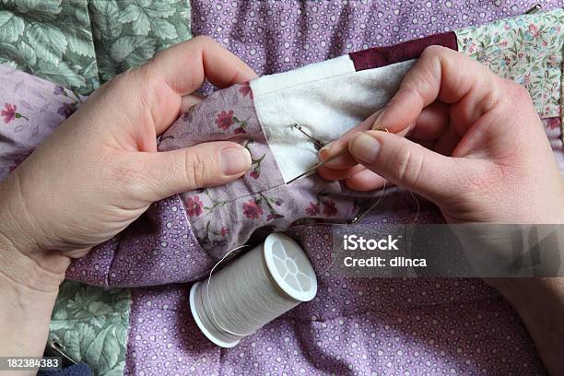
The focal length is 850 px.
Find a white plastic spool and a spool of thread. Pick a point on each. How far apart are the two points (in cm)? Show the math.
White plastic spool: pixel (279, 271), depth ≈ 36.9 cm
Spool of thread: pixel (252, 290), depth ≈ 36.8 cm
Offset in the image plane ≈ 1.4 cm
Depth offset = 36.9 − 36.8 = 0.1 cm
Total distance = √(offset in the image plane² + depth offset²) = √(1.4² + 0.1²) = 1.4 cm
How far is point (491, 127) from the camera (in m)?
0.353
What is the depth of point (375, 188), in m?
0.374
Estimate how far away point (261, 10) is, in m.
0.400
